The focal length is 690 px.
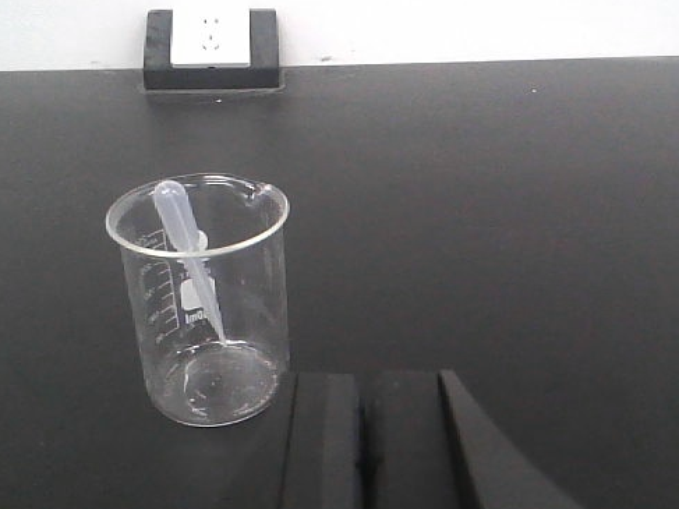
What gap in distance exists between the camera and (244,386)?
0.320 metres

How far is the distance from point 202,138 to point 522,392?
406 millimetres

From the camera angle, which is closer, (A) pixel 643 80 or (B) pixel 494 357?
(B) pixel 494 357

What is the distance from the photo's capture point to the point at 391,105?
2.315ft

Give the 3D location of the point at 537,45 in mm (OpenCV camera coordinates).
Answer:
(243, -257, 833)

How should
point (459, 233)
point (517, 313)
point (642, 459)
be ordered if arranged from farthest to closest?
1. point (459, 233)
2. point (517, 313)
3. point (642, 459)

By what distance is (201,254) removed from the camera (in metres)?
0.274

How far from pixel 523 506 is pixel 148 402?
284mm

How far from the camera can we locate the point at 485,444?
93 millimetres

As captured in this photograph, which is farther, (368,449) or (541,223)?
(541,223)

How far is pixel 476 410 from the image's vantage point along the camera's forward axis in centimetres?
9.9

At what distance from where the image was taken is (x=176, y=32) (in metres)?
0.759

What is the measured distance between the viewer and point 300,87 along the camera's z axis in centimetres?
75.9

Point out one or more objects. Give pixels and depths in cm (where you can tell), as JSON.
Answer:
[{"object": "small clear glass beaker", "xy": [201, 306]}, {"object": "black worktop", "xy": [548, 207], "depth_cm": 50.2}]

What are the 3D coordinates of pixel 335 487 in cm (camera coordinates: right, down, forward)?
(0.0, 2.9, 8.5)

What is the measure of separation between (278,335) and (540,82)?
0.556 m

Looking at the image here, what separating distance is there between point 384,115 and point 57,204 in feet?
1.039

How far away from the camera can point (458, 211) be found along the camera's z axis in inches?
19.71
